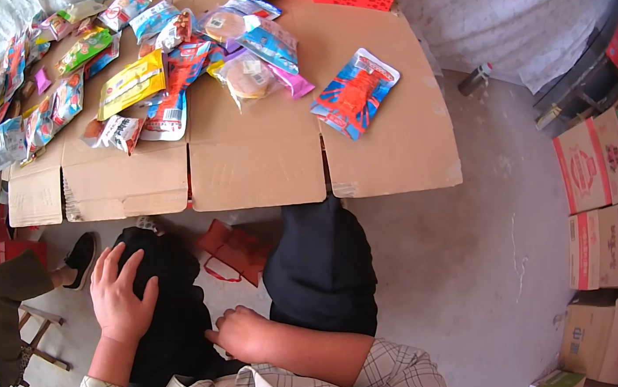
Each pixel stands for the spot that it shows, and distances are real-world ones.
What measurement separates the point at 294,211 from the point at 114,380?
0.40 meters

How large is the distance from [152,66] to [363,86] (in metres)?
0.39

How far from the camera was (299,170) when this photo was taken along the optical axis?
0.45 metres

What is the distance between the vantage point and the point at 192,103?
1.371 ft

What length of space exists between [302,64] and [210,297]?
29.30 inches

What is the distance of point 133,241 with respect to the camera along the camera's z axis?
1.272ft

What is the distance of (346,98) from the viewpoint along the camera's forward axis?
463 millimetres

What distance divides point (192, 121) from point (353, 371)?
1.530 feet

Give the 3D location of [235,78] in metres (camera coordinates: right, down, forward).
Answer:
(-0.117, -0.195, 0.416)

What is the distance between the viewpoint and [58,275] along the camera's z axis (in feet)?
1.93

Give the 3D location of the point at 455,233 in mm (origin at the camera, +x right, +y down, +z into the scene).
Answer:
(580, 148, 938)

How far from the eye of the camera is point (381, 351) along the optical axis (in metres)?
0.34

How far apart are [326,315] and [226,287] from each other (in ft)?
1.84

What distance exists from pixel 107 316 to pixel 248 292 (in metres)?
0.56

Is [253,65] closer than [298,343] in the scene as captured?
No

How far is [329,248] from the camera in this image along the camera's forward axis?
1.241ft

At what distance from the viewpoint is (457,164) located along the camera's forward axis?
1.569ft

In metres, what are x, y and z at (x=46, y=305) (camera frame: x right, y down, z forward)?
(-1.095, 0.497, 0.668)

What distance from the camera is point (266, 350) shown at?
327 mm
